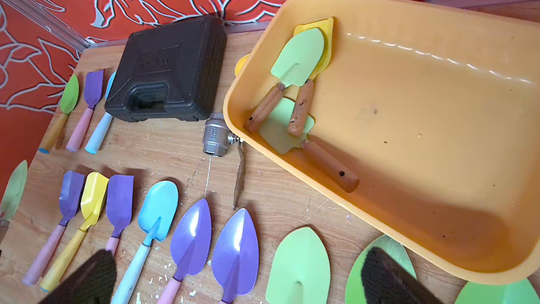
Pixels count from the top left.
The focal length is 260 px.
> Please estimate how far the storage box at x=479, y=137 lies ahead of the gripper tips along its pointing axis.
Along where the gripper points, the separation between its tips and the storage box is 199 millimetres.
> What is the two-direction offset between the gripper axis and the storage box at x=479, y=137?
Aligning the claw with the storage box at x=479, y=137 in the gripper's own frame takes 276 millimetres right and 68 millimetres down.
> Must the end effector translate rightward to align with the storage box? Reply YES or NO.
YES
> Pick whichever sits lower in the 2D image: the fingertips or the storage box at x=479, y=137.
In the 2D image, the fingertips appear lower than the storage box at x=479, y=137.
